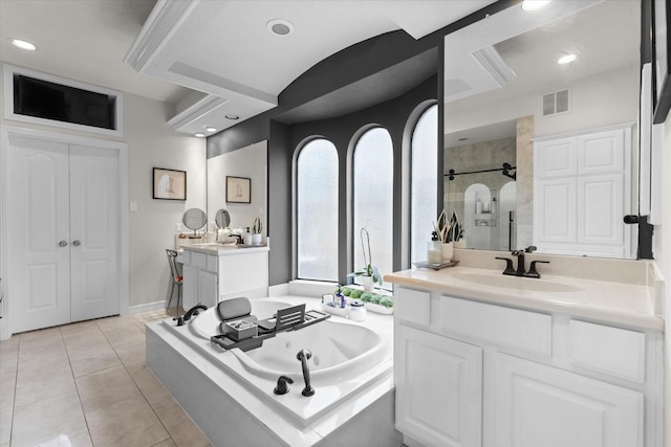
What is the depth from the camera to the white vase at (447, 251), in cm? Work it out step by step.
Edges: (447, 242), (447, 262)
Actual size across the view ≈ 12.3 cm
Size in pixels = 262 - 242 = 20 px
Focal length ≈ 330 px
Distance = focal length · actual size / size in pixels = 330 · 12.3 / 20 = 203.0 cm
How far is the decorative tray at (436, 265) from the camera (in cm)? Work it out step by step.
Edges: (414, 266), (458, 263)
Actual size across the view ≈ 26.2 cm
Size in pixels = √((458 - 414)² + (266 - 263)²) = 44 px
Distance = focal length · actual size / size in pixels = 330 · 26.2 / 44 = 196.5 cm
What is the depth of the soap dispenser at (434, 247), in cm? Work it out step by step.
Edges: (434, 230), (434, 265)
Actual size across the view ≈ 20.5 cm
Size in pixels = 265 - 230 = 35 px
Distance = focal length · actual size / size in pixels = 330 · 20.5 / 35 = 193.3 cm
